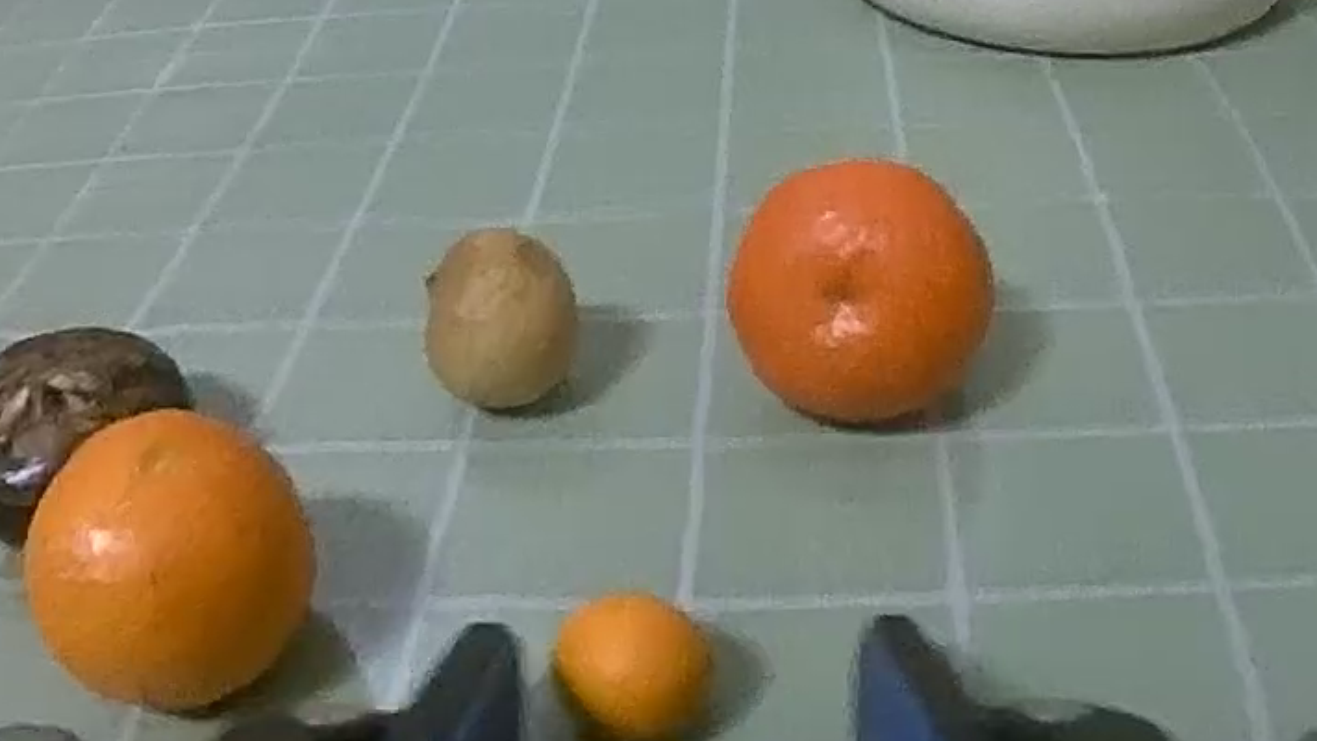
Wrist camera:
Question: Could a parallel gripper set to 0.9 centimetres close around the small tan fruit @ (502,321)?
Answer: No

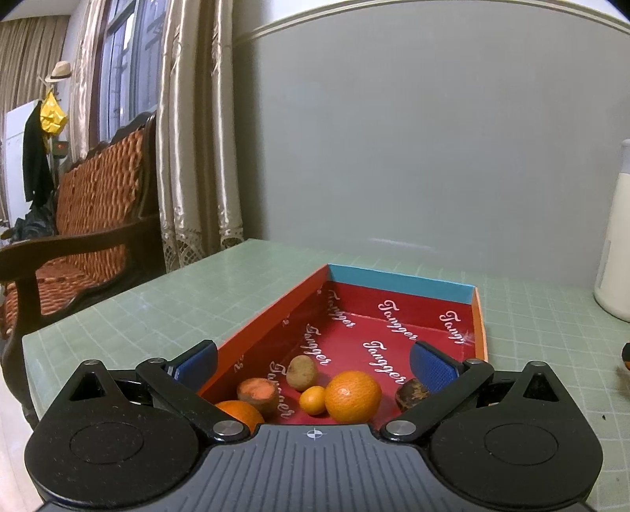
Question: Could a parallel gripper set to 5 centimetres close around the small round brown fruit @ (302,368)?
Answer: Yes

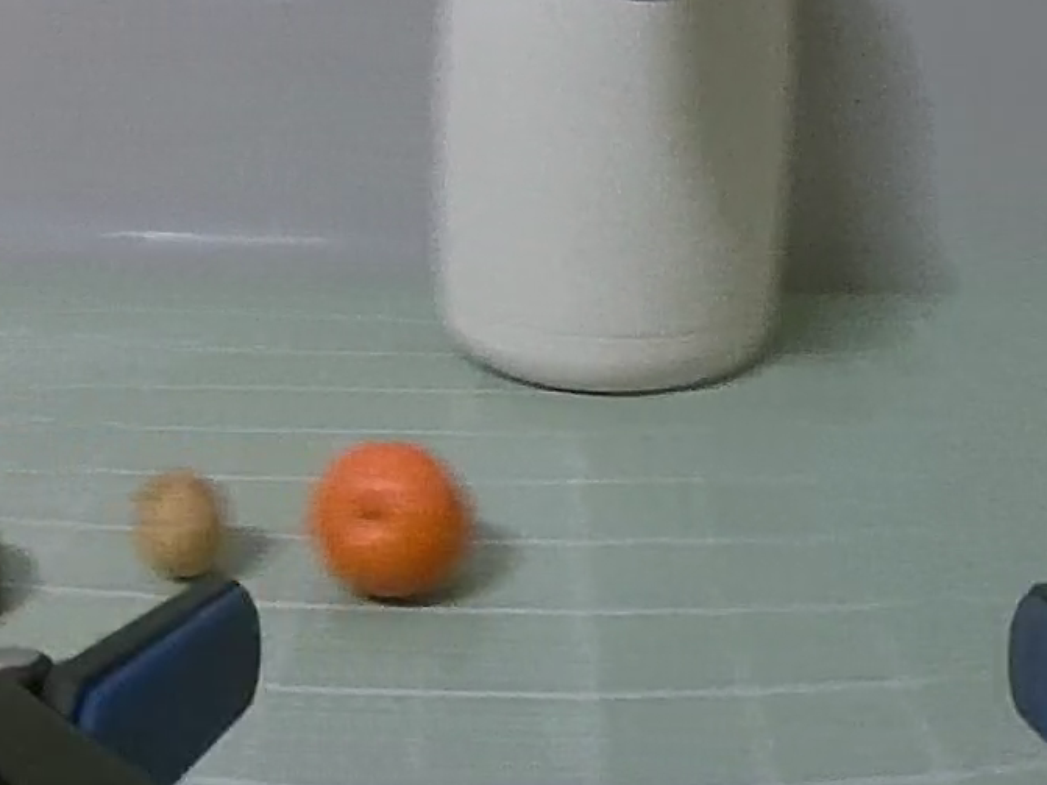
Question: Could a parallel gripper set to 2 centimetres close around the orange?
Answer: No

